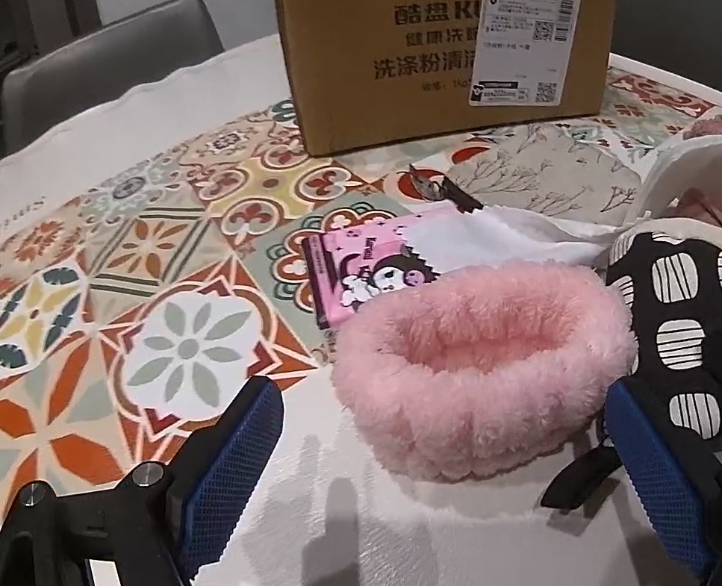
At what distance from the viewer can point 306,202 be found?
0.884 feet

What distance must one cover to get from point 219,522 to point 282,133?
1.043ft

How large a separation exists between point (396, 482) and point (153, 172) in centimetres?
31.2

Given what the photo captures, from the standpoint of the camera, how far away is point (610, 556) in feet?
0.362

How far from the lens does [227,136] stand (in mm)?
364

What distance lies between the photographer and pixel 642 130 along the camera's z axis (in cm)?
28.8

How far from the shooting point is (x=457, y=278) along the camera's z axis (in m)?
0.137

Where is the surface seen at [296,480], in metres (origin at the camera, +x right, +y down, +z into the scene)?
(-0.024, 0.065, 0.151)

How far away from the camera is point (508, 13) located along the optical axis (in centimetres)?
24.3

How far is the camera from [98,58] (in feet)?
1.781

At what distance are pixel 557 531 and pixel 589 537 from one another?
11 mm

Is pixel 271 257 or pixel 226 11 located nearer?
pixel 271 257

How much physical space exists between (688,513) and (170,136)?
45.2cm

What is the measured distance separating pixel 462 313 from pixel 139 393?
0.480 ft

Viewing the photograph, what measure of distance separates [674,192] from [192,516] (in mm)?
209

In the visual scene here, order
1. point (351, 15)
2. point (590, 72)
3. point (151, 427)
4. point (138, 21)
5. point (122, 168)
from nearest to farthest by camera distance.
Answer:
point (151, 427), point (351, 15), point (590, 72), point (122, 168), point (138, 21)

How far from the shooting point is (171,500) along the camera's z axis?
0.241 ft

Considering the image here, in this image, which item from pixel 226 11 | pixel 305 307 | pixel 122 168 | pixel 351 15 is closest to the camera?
pixel 305 307

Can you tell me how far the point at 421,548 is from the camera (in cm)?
12.7

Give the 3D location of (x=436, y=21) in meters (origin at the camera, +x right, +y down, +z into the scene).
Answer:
(0.041, -0.166, 0.243)

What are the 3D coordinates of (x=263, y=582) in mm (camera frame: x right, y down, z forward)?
(-36, 93, 125)

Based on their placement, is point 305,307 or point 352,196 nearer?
point 305,307
